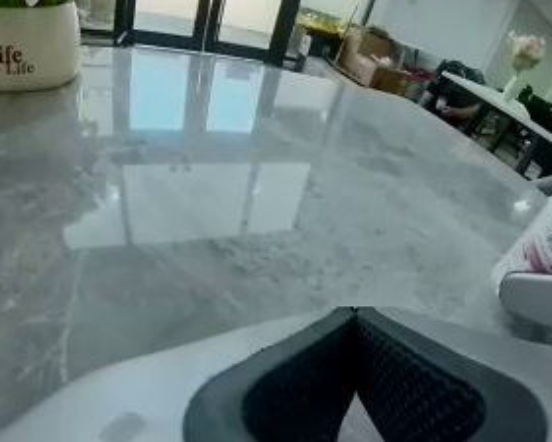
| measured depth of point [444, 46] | 292.2 cm |
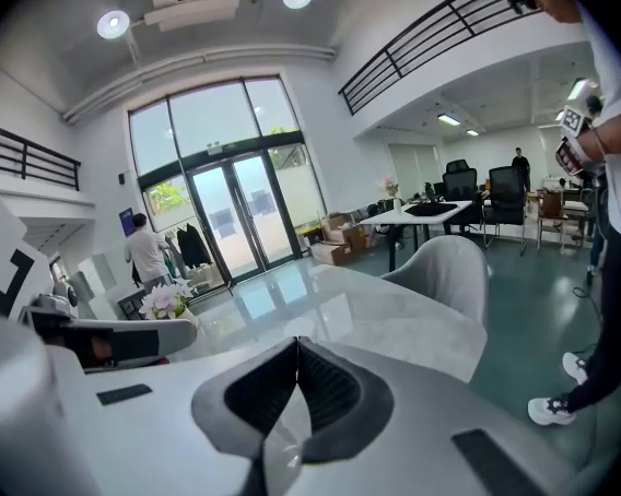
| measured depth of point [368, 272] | 208.3 cm |
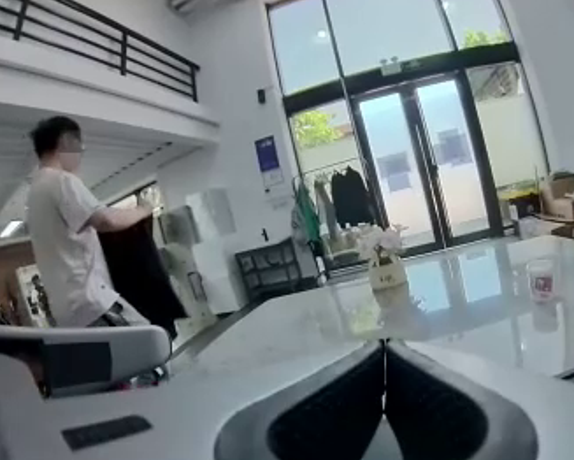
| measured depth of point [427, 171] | 299.9 cm |
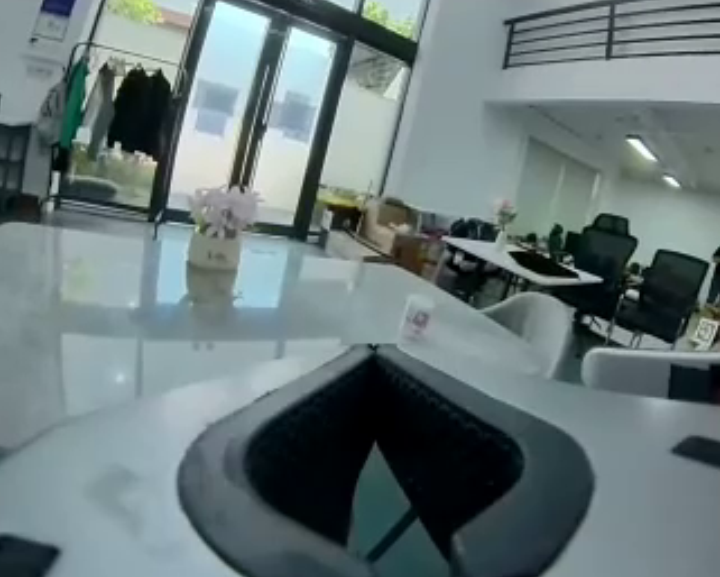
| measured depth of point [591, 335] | 273.9 cm |
